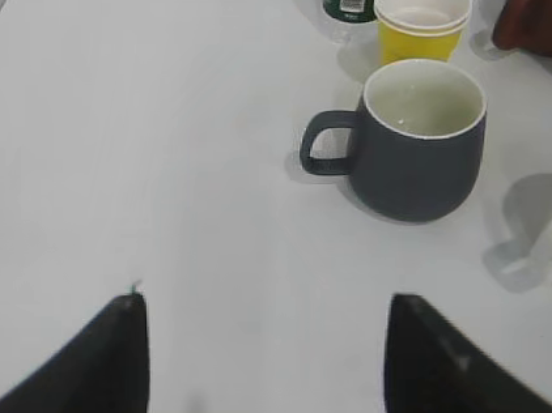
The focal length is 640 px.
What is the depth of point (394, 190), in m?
0.413
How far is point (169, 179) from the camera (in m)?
0.473
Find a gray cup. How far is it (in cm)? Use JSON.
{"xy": [419, 139], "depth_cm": 38.0}
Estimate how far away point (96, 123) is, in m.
0.518
